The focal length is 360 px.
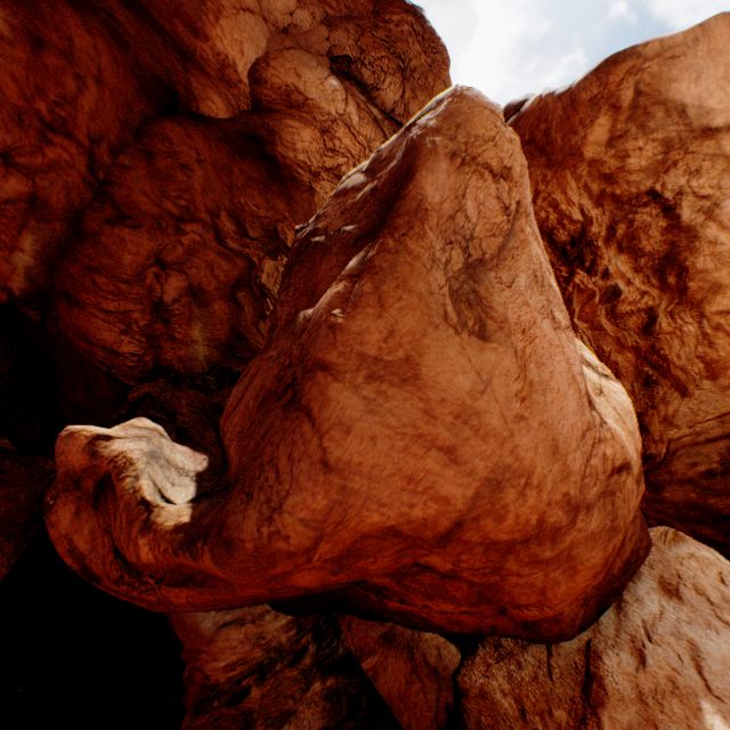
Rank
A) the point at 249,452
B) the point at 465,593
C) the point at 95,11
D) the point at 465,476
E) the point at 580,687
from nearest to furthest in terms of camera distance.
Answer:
the point at 465,476 → the point at 249,452 → the point at 465,593 → the point at 580,687 → the point at 95,11

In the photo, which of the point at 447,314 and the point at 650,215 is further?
the point at 650,215

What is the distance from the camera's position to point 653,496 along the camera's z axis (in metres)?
14.9

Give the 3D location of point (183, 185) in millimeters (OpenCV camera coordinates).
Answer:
(-6160, -6083, 12359)

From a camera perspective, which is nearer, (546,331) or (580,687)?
(546,331)

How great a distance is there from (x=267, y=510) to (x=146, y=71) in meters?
14.9

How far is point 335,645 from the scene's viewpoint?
13.2 meters

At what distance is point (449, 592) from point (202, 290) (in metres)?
11.8

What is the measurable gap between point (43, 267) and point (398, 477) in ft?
49.1

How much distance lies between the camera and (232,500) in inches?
159

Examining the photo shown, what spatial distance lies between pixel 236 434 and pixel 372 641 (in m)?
8.69

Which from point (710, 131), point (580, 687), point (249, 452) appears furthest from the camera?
point (710, 131)

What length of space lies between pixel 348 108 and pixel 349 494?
1613cm

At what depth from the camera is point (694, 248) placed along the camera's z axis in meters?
13.1

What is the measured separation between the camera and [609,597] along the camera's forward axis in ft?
23.9

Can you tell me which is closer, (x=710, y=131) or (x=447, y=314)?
(x=447, y=314)

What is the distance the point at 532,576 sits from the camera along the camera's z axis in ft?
17.2

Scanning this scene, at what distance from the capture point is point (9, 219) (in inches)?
442

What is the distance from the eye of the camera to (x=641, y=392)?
14.9m

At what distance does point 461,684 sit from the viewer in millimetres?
7574

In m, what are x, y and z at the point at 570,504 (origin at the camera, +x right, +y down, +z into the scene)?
(2.84, 1.92, 5.03)

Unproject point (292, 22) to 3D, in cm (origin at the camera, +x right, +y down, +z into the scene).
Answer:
(-324, -1535, 1634)

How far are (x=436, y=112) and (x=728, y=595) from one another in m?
9.79
